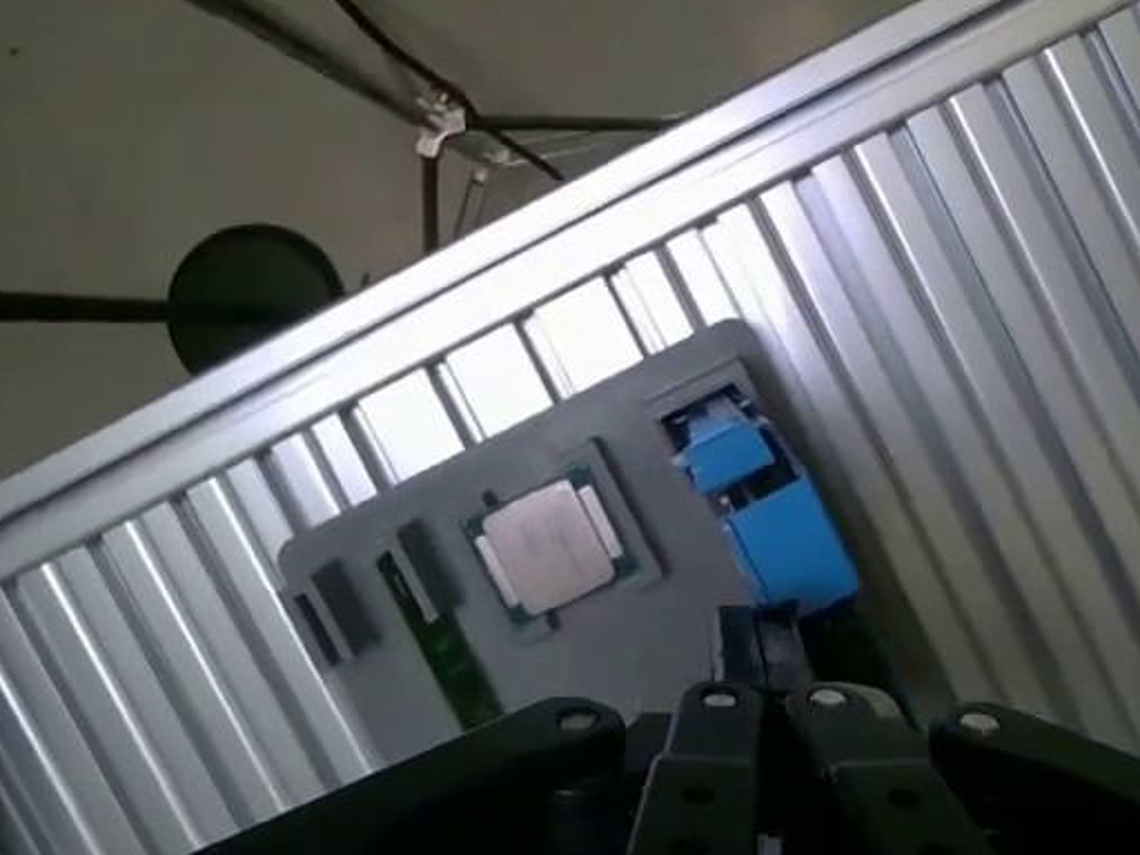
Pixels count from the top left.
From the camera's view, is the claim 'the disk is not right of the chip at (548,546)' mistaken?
Yes
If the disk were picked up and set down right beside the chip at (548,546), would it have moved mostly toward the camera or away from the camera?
Away from the camera
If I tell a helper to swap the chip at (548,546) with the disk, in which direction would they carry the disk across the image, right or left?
Left
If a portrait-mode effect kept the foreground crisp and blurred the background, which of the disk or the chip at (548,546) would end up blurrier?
The chip
